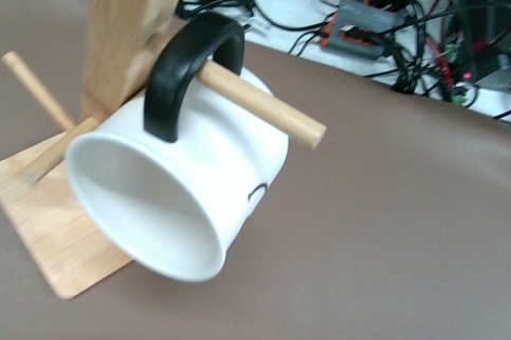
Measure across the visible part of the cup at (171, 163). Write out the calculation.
True span ~ 7.9 cm
Endpoints: (114, 113), (241, 225)
Span in the image = sqrt((241 - 114)**2 + (225 - 113)**2) = 169 px
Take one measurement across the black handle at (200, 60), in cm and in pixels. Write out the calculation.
True span ~ 5.6 cm
Endpoints: (144, 120), (236, 23)
Span in the image = sqrt((236 - 144)**2 + (120 - 23)**2) = 134 px
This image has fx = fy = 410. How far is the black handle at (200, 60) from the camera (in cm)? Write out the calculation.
Distance from the camera = focal length * true span / span in the image = 410 * 5.6 / 134 = 17.1 cm
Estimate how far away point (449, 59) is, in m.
0.662
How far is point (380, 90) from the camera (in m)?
0.617
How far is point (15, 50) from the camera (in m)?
0.462
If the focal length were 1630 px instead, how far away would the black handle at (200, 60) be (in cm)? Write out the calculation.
Distance from the camera = focal length * true span / span in the image = 1630 * 5.6 / 134 = 68.1 cm
